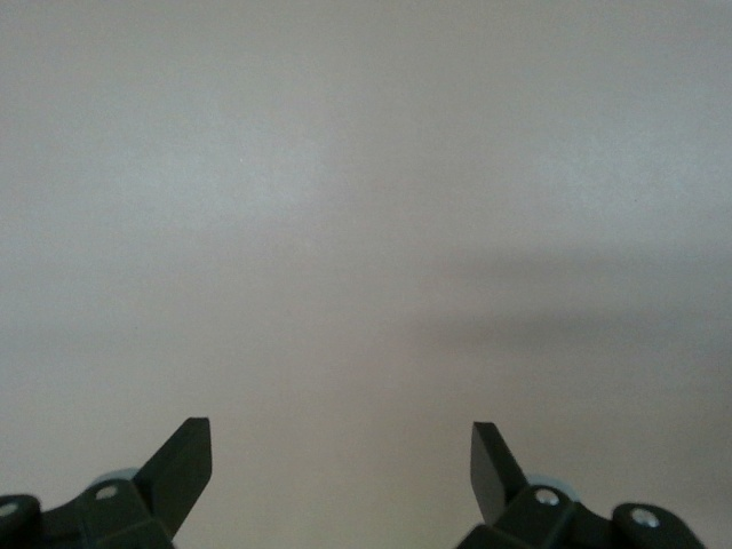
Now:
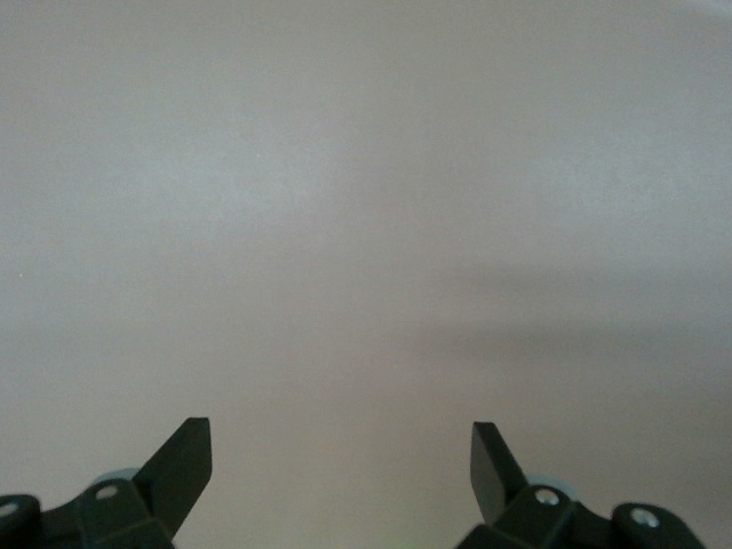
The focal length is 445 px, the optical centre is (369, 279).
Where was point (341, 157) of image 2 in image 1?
[328, 159]
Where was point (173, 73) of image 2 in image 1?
[149, 74]
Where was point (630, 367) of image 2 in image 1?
[634, 374]
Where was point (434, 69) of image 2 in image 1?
[424, 65]
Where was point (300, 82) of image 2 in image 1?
[283, 82]
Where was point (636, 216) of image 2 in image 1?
[639, 216]
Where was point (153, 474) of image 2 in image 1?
on the gripper
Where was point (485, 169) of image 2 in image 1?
[480, 170]
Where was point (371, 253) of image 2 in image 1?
[362, 260]
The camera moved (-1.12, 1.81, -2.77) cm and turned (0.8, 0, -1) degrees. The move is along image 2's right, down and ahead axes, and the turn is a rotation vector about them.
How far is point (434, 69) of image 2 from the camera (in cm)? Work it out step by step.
In image 1: (424, 65)
Lens distortion: small
Corrected for the turn = (424, 65) rotated by (-0.8, 0, 1) degrees = (427, 74)
Shift in x = 427 - 434 = -7 px, too small to triangulate
Depth ≈ 58.7 cm
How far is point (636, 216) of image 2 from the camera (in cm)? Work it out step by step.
In image 1: (639, 216)
Lens distortion: small
Corrected for the turn = (639, 216) rotated by (-0.8, 0, 1) degrees = (640, 227)
Shift in y = 227 - 216 = 11 px
Pixels from centre = 227 - 279 = -52 px
Depth = (focal length * move down - pixels from centre * move ahead) / shift = (445 * 1.81 - (-52) * (-2.77)) / 11 = (805.45 - 144.04) / 11 = 661.41 / 11 = 60.1 cm
